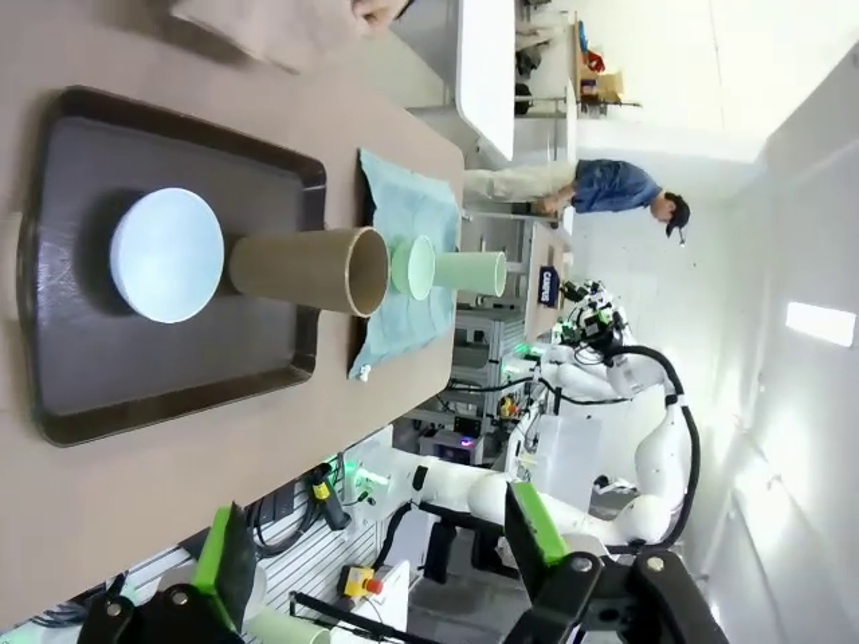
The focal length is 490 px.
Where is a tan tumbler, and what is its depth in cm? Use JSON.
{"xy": [320, 269], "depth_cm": 43.8}
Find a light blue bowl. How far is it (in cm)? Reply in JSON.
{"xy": [168, 240], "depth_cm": 39.0}
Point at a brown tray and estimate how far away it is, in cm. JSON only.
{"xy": [112, 372], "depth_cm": 37.9}
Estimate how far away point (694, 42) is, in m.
3.418
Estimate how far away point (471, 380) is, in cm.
264.0
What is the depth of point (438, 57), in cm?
293.1
